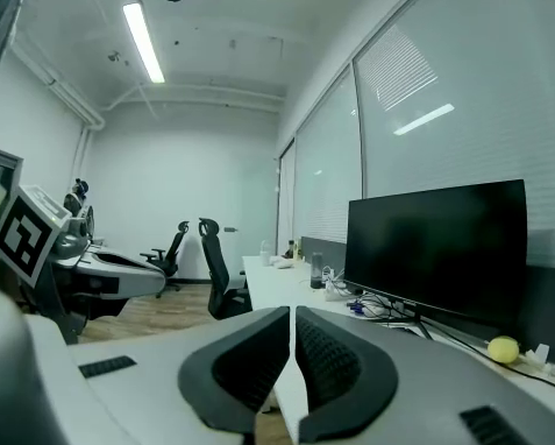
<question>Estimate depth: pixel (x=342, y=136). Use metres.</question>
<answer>1.216 metres</answer>
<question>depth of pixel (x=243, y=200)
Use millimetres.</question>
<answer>3239 millimetres</answer>
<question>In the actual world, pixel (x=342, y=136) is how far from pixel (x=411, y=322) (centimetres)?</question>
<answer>126.1 centimetres</answer>
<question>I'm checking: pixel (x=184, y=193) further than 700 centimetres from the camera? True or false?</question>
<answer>false</answer>
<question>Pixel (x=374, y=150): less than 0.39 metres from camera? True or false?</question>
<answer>false</answer>
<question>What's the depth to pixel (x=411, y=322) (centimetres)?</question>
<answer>46.9 centimetres</answer>
